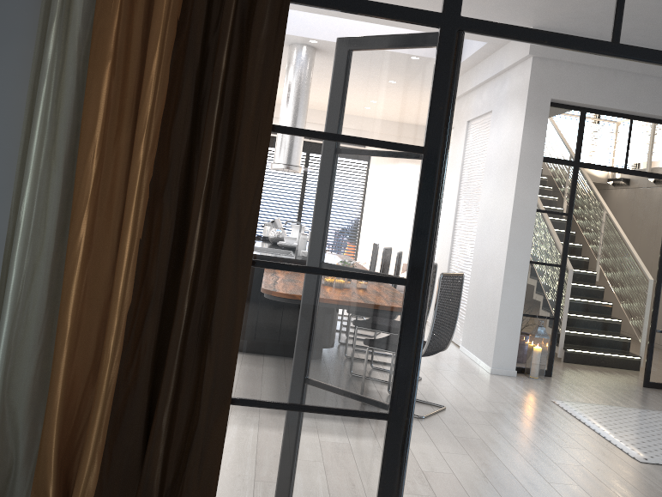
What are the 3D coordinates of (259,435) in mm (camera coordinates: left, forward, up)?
(268, 2932, -703)

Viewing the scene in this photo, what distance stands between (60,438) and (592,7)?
8.20ft

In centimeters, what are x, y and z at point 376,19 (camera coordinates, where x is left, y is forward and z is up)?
(-18, 287, 88)

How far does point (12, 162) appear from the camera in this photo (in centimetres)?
260

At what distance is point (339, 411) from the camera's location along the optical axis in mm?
2943

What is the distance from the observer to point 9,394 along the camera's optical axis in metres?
2.57

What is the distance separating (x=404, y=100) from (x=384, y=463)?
1.40m

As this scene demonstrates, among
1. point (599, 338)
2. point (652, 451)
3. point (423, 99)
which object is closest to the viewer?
point (423, 99)

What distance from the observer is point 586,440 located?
525cm

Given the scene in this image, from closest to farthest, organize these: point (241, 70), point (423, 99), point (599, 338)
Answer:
point (241, 70)
point (423, 99)
point (599, 338)

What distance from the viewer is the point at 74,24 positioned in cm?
251

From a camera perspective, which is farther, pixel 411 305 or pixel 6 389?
pixel 411 305

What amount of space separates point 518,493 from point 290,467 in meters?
1.62

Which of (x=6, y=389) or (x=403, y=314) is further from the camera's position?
(x=403, y=314)

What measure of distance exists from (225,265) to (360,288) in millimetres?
637

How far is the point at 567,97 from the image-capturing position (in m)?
7.18

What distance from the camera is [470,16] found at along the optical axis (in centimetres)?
290

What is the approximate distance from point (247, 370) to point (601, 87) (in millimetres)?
5583

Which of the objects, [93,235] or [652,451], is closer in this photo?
[93,235]

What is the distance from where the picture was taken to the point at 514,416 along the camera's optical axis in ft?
18.6

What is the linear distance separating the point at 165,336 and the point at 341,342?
0.69m

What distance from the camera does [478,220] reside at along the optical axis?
8365mm

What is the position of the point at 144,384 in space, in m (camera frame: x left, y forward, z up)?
(0.61, 2.54, -0.44)
